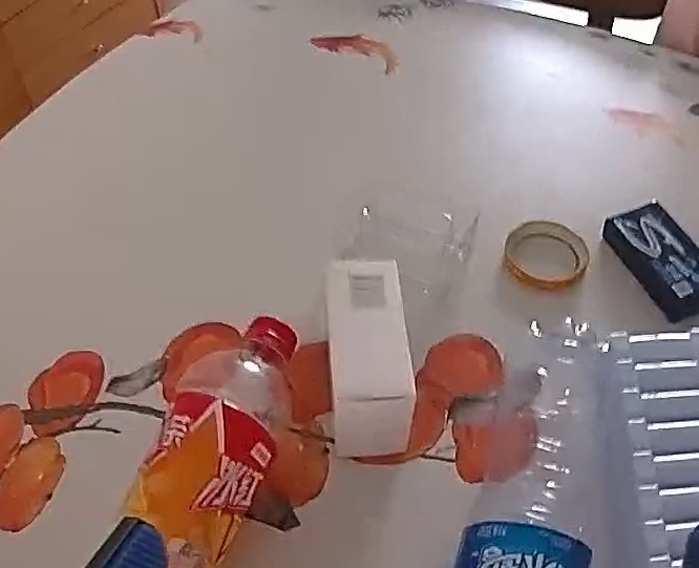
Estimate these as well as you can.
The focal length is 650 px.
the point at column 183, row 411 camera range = 0.316 m.
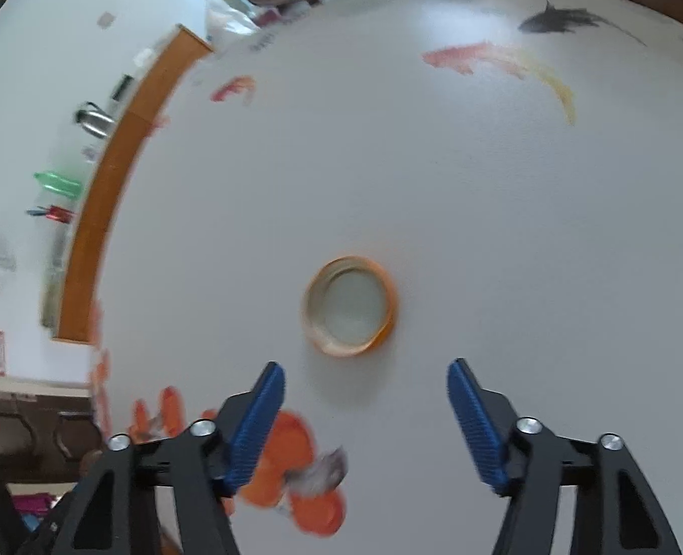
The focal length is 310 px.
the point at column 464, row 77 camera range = 0.191 m.
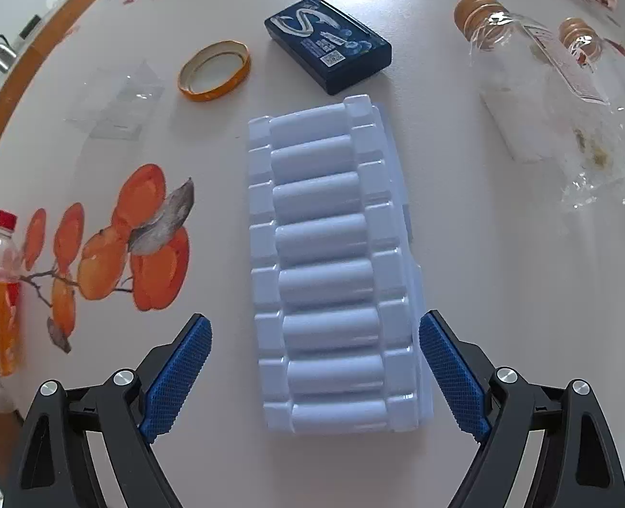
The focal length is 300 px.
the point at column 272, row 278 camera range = 0.131 m.
